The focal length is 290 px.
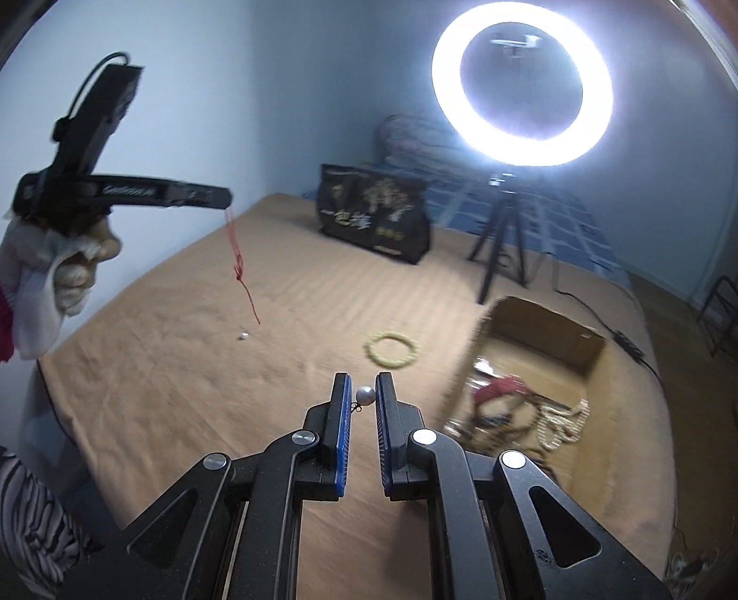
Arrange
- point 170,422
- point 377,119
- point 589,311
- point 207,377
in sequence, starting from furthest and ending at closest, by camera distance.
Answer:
point 377,119 > point 589,311 > point 207,377 > point 170,422

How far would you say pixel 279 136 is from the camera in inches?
27.17

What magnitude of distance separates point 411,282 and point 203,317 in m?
0.325

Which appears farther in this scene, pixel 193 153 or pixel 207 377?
pixel 193 153

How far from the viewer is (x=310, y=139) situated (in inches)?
31.66

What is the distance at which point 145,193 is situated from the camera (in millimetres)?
126

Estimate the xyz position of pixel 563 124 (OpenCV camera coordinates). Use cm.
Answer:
(25.6, -23.0, 26.2)

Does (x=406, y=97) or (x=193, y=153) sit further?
(x=406, y=97)

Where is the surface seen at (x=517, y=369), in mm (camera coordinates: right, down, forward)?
(177, 82, 306)

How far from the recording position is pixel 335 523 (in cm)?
18.6

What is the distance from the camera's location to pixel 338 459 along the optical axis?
71mm

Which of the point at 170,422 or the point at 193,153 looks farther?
the point at 193,153

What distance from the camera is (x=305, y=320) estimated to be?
1.254 ft

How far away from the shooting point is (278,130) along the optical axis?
2.223 ft

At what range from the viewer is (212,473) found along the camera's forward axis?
5.8 cm

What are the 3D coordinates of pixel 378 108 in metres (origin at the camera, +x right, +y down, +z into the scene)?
(0.047, -0.841, 1.069)

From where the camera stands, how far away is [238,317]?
1.252 ft

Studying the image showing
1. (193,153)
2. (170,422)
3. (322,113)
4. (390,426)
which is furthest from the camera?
(322,113)

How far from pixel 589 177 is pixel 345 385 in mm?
1744

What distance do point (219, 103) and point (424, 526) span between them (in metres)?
0.805

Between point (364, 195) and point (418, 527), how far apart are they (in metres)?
0.499

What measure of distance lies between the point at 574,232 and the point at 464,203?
1.269 feet

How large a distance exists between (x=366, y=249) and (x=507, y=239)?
1.170ft
